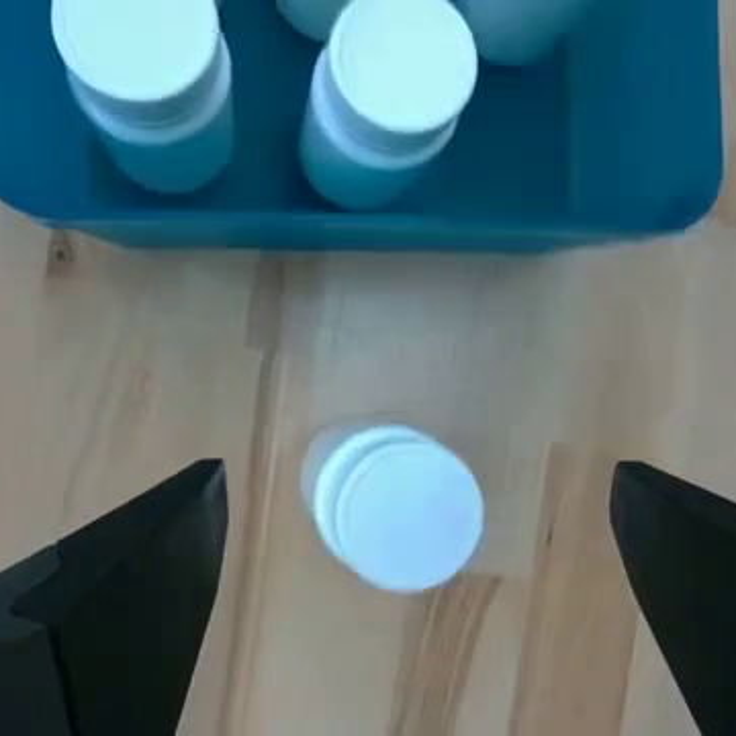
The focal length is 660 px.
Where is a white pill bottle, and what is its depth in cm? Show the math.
Position in the image: (142, 48)
Edge pixels: (74, 97), (230, 97)
Apparent span = 230 − 74 = 156 px
Actual span ≈ 4.0 cm
Distance from the camera = focal length × actual span ÷ apparent span = 660 × 4.0 ÷ 156 = 16.9 cm
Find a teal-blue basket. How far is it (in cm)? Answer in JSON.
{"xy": [577, 164], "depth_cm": 24.8}
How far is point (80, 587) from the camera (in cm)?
6.4
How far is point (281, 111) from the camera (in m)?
0.238
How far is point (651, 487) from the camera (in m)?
0.094
